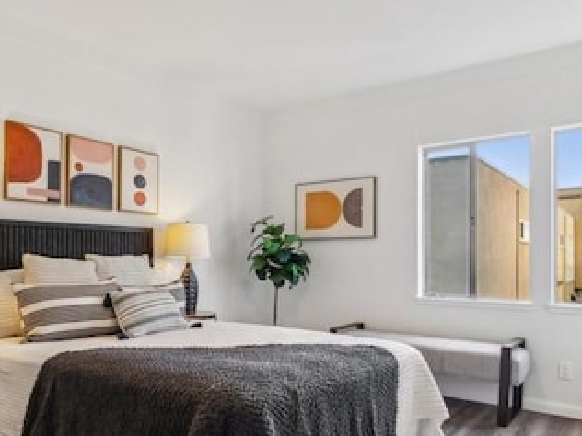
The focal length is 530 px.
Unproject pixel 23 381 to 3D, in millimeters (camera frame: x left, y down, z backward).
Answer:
(1197, 732, -2163)

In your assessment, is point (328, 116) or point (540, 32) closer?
point (540, 32)

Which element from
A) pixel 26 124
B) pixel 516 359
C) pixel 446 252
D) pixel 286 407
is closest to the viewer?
pixel 286 407

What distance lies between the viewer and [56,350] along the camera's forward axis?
7.46 feet

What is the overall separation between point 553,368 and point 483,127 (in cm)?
186

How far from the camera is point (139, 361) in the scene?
197 centimetres

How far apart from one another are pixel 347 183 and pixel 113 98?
2.22m

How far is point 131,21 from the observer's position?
326 centimetres

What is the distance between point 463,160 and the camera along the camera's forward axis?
465 cm

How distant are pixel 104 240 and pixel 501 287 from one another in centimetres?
315

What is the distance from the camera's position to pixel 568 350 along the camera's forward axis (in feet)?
13.1

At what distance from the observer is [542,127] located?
4.22 meters

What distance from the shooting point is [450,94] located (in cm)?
456

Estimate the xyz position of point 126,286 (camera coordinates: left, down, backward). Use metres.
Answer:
(1.05, 0.44, -3.21)

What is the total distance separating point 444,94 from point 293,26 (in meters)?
1.63

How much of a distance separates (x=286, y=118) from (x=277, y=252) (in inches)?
56.6

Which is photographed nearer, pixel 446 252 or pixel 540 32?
pixel 540 32

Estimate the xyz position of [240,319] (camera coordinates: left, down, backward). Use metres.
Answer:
(0.51, 0.98, -4.99)

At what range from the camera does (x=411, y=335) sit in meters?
4.43

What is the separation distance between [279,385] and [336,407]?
315mm

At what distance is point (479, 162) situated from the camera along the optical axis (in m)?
4.59

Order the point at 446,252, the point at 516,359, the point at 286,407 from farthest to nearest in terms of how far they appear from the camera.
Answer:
1. the point at 446,252
2. the point at 516,359
3. the point at 286,407

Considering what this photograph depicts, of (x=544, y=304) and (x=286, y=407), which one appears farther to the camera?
(x=544, y=304)
